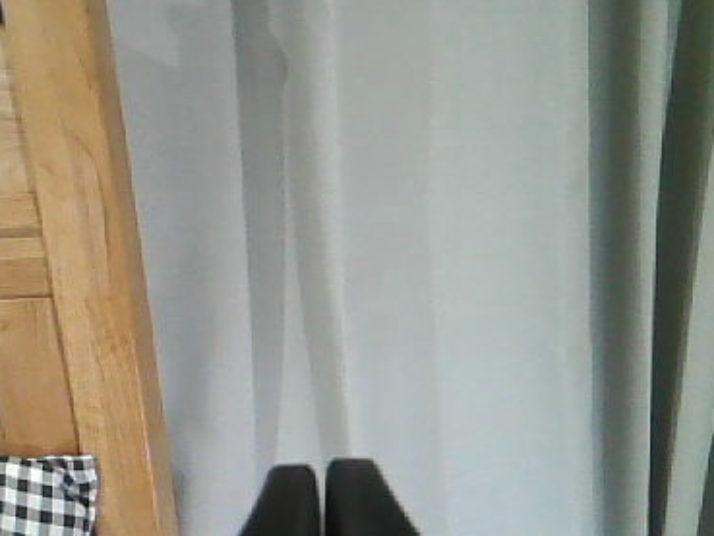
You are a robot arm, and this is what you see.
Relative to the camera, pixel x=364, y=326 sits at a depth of 828 millimetres.
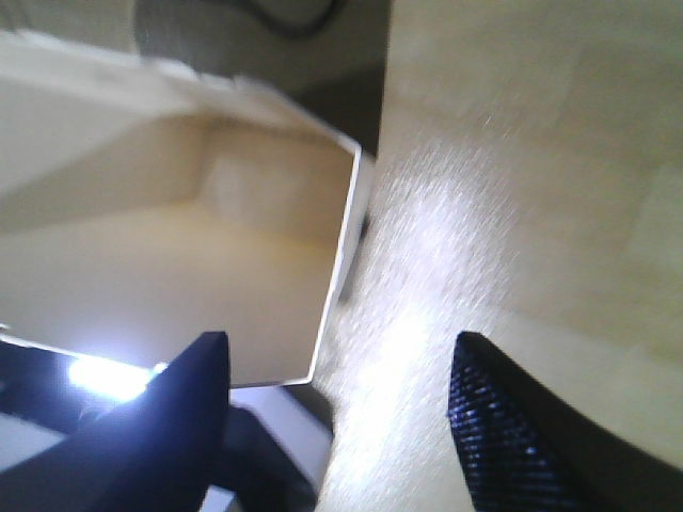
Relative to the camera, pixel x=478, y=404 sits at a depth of 101 millimetres.
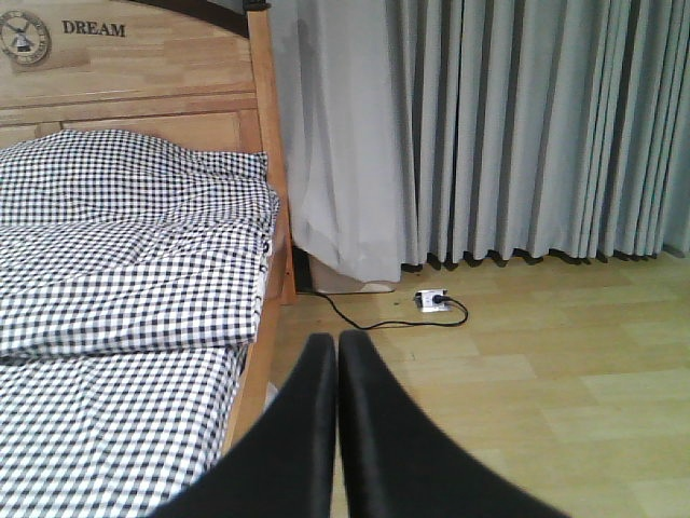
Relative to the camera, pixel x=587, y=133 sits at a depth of 1974 millimetres.
